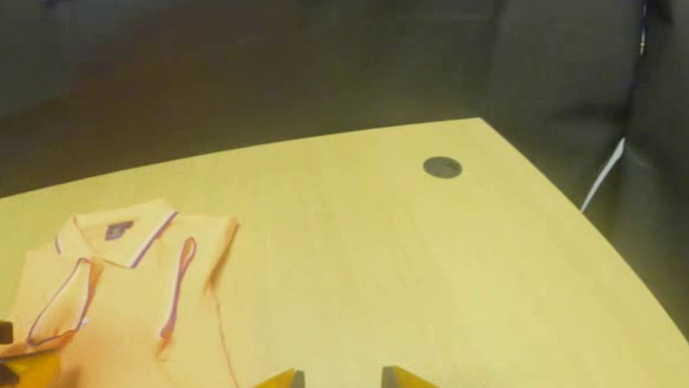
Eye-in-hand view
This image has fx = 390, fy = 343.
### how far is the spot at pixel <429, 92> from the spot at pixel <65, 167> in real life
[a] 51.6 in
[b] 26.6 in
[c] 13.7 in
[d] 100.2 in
[b] 26.6 in

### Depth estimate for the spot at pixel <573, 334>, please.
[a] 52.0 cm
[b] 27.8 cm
[b] 27.8 cm

